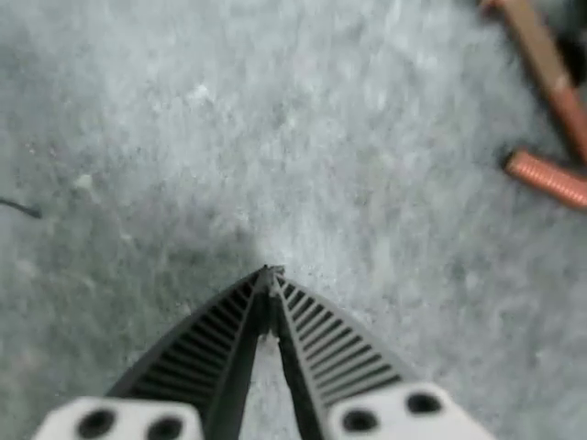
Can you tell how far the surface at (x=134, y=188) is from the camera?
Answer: 14.3 cm.
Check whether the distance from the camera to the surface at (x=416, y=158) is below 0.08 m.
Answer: No.
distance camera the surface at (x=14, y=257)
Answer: 14.1 cm.
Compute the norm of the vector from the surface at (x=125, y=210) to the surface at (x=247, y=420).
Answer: 8.1 cm.
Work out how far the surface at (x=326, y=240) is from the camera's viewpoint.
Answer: 13.9 cm.
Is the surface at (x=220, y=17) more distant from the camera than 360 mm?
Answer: No.
